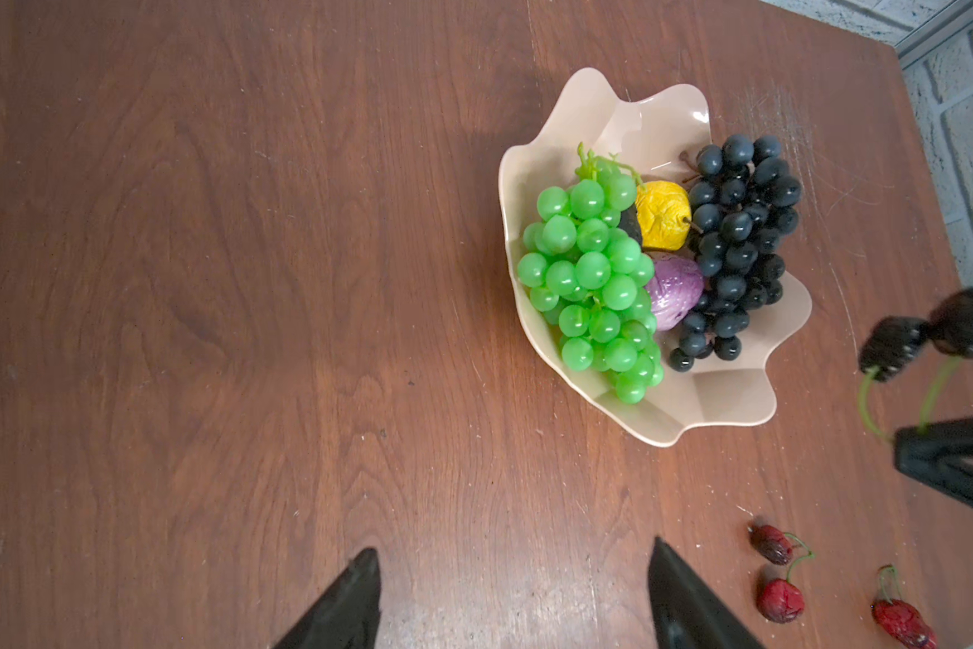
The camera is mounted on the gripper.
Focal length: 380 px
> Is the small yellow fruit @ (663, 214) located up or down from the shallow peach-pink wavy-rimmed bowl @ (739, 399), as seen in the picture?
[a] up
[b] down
a
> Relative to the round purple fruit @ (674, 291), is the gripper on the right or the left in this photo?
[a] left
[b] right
a
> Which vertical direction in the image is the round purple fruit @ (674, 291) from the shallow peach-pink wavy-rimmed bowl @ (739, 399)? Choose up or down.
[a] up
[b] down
a
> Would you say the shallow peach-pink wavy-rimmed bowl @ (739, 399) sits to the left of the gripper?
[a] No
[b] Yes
a
